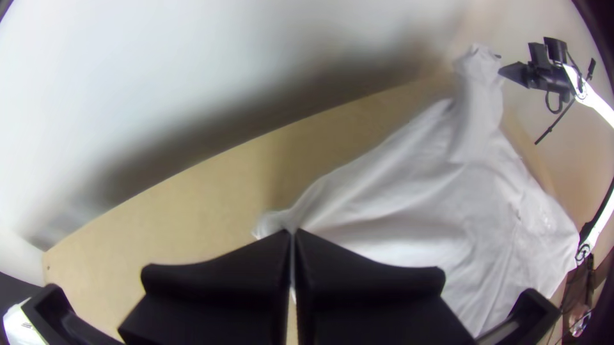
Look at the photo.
Tell me the distance between the camera and the point at (240,224). (in cm) Just the number.

21.8

Tell me the distance between the camera and the point at (345,40). (in cm) Just the number.

46.1

Tell me the distance between the camera and the point at (245,243). (in cm) Just the number.

20.9

Tell me the distance between the camera and the point at (206,25). (in cm) Just the number.

28.0

Tell me the distance between the camera and the point at (395,250). (in cm) Just the number.

21.5

Tell me the distance between the camera and the point at (293,128). (in cm) Just the number.

28.6

